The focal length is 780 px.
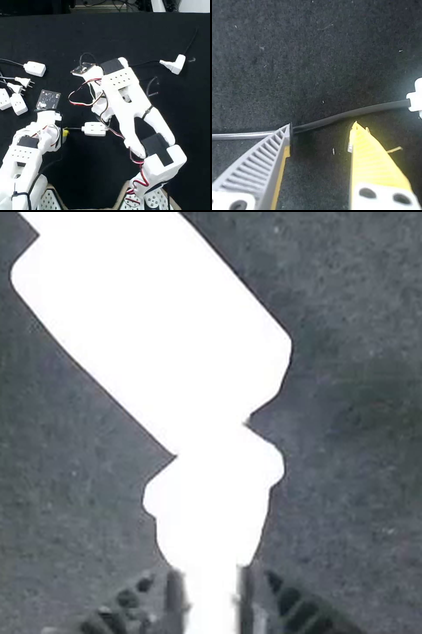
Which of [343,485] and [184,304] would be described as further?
[343,485]

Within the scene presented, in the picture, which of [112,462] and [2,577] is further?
[2,577]

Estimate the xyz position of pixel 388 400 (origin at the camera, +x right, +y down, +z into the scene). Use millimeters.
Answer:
(38, -5, 165)

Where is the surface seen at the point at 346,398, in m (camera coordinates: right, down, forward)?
(0.029, -0.005, 0.167)

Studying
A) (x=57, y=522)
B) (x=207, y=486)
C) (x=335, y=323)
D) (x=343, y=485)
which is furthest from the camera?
(x=57, y=522)

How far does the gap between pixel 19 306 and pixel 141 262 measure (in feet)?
0.121

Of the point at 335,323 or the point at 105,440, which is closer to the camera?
the point at 335,323

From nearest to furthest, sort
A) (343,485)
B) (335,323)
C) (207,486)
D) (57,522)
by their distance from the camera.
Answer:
(207,486) < (335,323) < (343,485) < (57,522)

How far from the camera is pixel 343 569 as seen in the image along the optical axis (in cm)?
19.2

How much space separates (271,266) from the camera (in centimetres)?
15.4

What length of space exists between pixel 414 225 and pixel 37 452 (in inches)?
3.93

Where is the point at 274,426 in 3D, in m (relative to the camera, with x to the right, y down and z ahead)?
(0.014, 0.001, 0.174)

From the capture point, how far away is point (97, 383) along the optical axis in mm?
175

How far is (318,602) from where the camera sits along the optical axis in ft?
0.382

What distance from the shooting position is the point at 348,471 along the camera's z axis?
6.95 inches

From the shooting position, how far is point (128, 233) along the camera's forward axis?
14.5cm

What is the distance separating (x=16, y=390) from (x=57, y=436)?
0.014 meters

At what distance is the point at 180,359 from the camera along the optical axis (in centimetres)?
14.6

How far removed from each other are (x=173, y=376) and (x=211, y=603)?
4.3 cm

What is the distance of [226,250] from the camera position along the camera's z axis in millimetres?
154

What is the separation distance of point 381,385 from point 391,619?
70 mm

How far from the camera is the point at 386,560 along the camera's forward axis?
189 mm
